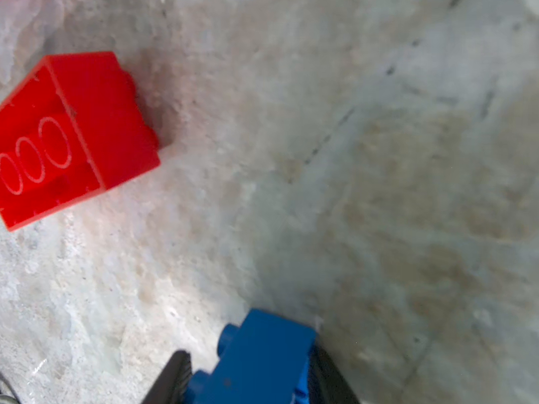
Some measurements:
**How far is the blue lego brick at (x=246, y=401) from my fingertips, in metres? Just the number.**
0.018

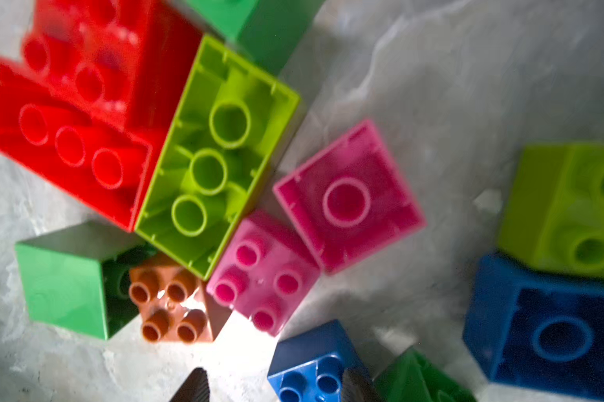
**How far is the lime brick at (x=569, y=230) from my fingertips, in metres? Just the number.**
0.097

